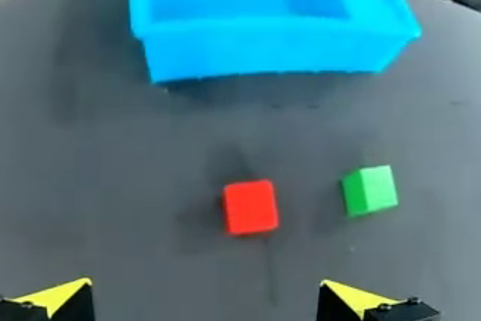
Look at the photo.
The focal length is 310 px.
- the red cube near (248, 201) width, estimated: 3.2cm
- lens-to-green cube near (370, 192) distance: 19.8cm
